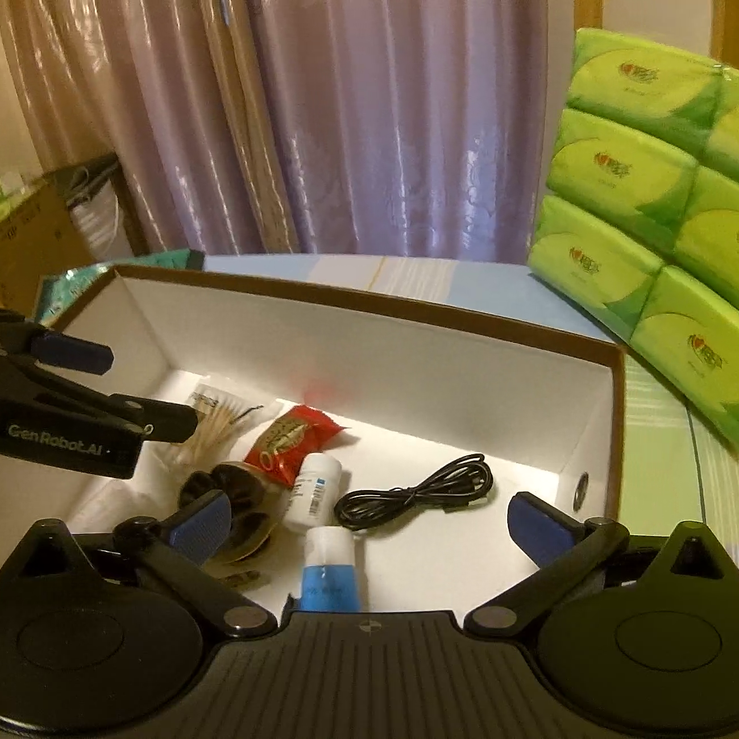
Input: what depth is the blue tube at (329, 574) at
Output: 8.2in.
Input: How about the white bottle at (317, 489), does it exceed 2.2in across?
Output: Nope.
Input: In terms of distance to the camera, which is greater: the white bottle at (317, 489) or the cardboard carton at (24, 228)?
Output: The cardboard carton.
